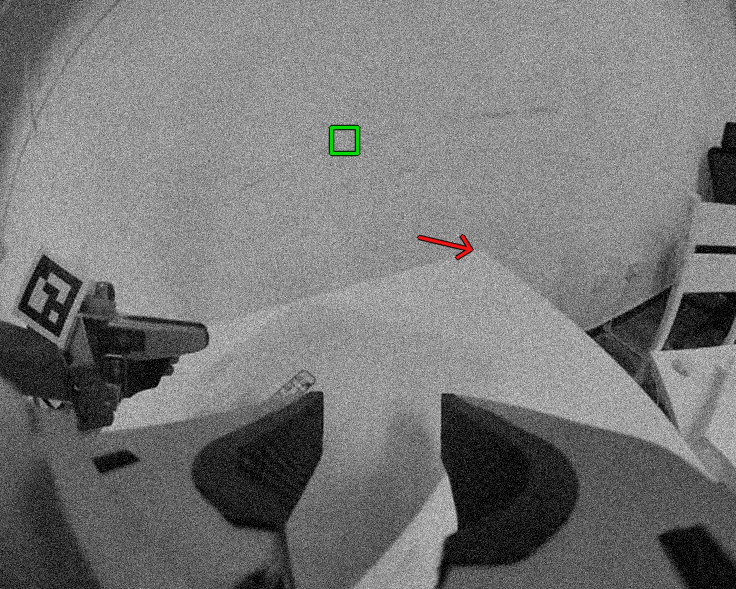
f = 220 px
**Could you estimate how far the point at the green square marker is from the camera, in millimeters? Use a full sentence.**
From where the picture was taken, the point at the green square marker is about 526 mm away.

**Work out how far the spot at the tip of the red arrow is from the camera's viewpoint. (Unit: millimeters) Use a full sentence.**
The range from the camera to the spot at the tip of the red arrow is 671 mm.

